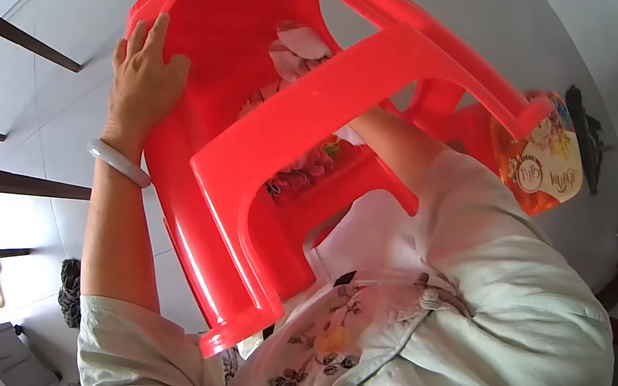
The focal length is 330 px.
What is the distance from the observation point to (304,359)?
284 mm

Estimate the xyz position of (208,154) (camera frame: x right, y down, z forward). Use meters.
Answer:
(-0.075, -0.029, 0.238)

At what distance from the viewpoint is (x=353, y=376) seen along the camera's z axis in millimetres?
227

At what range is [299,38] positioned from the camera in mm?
536

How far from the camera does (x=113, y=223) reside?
0.236 meters

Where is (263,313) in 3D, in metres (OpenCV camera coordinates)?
(-0.029, 0.079, 0.204)

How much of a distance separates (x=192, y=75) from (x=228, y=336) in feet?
1.667

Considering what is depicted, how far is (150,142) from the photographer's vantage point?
0.286m

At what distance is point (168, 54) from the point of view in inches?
20.77

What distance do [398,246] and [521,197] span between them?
1.026ft

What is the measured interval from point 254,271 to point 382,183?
404 millimetres

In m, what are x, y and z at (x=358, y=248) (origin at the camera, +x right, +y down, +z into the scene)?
(0.090, 0.102, 0.588)

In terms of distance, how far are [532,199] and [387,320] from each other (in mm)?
551

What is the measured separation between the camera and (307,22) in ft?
1.704

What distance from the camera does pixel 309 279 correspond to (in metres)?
0.559

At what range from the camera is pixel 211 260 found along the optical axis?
0.241 m
